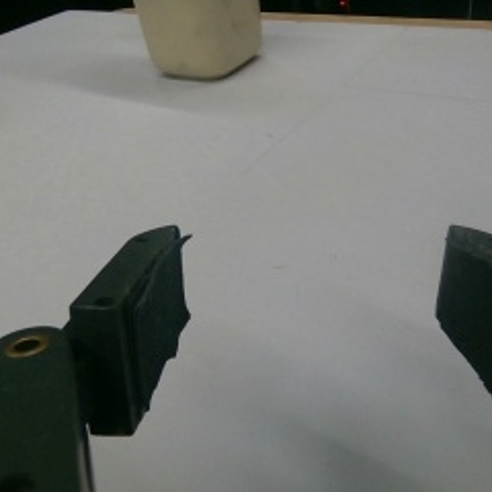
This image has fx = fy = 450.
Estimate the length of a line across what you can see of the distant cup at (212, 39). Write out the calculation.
True span ≈ 9.4 cm
Edges: (146, 39), (261, 39)
Span in the image = 261 - 146 = 115 px
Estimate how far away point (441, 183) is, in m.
0.22
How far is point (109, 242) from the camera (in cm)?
21.5
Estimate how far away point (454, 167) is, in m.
0.23
